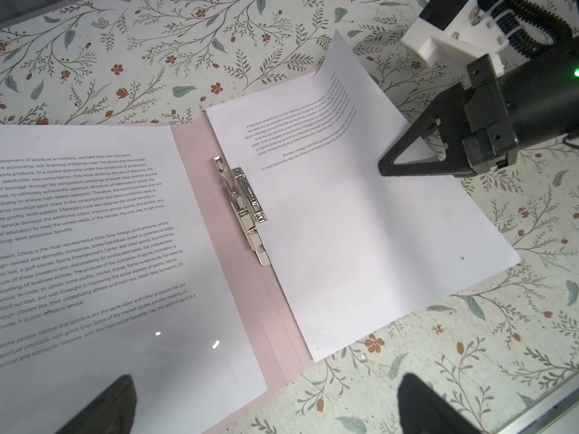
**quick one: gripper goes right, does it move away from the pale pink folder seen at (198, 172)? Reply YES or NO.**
YES.

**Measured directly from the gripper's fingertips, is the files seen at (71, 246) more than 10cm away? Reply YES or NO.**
YES.

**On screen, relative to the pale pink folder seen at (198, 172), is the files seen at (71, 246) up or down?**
down

